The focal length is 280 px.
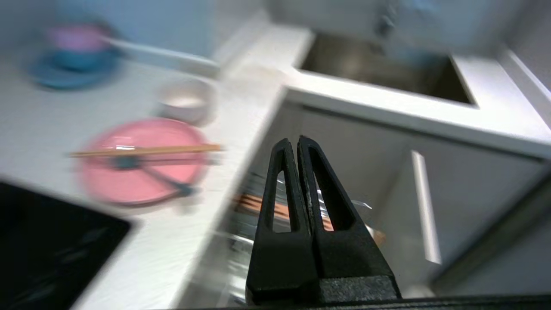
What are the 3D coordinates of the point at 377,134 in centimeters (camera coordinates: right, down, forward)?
(28.0, -6.5, 74.9)

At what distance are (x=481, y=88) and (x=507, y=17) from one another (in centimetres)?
43.5

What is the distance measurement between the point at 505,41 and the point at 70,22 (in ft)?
4.512

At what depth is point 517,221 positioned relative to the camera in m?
0.782

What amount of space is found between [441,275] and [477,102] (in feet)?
2.374

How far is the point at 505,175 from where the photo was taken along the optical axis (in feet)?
2.376

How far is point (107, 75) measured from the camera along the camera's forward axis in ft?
2.251

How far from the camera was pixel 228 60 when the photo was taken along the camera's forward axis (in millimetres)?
767

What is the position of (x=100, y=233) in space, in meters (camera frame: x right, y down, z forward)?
(-0.244, 0.106, 0.393)

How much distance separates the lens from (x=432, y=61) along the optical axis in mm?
1055

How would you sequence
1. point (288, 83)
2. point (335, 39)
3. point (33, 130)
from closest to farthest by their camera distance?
1. point (33, 130)
2. point (288, 83)
3. point (335, 39)

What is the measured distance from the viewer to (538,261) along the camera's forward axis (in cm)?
79.2

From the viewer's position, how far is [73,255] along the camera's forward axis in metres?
0.365

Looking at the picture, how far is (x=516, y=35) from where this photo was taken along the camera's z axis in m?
0.921

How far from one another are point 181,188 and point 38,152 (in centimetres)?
28.1

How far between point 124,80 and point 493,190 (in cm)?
103.1

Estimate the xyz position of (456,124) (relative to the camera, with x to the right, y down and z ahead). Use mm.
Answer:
(439, -81, 659)

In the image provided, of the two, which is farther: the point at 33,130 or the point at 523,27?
the point at 523,27

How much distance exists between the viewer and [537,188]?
735mm

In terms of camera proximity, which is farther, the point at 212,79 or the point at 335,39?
the point at 335,39

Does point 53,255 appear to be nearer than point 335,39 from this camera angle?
Yes

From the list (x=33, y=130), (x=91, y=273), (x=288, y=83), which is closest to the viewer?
(x=91, y=273)

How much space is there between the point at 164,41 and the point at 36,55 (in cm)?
30.8
